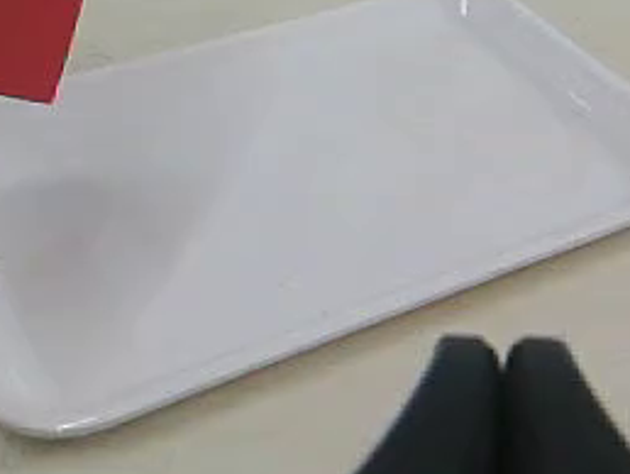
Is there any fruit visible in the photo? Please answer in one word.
No
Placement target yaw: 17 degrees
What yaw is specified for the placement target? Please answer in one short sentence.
The specified yaw is 17 degrees.
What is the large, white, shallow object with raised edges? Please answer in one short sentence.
It is a tray.
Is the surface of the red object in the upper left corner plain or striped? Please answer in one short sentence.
Its visible surface is plain.
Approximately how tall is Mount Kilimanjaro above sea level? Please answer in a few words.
About 5,895 metres
In terms of distance from the camera, does the surface at (347,133) exceed the surface at (57,13)? Answer yes or no.
yes
